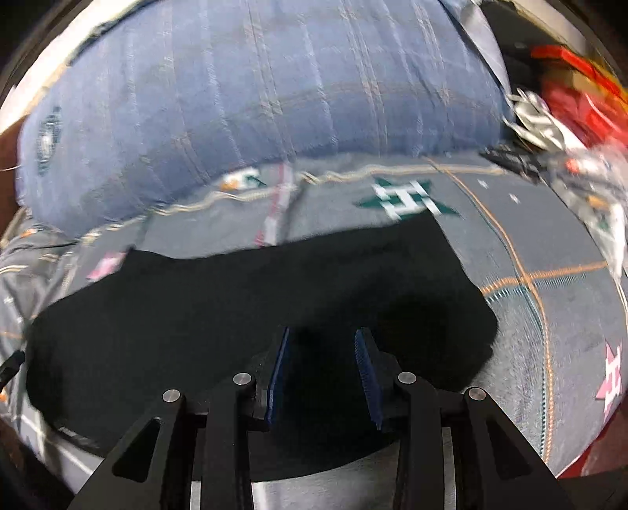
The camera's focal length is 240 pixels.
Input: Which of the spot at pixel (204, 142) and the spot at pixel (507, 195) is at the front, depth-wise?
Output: spot at pixel (507, 195)
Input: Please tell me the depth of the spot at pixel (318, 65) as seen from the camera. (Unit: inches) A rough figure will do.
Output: 11
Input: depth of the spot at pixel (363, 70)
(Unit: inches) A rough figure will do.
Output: 11
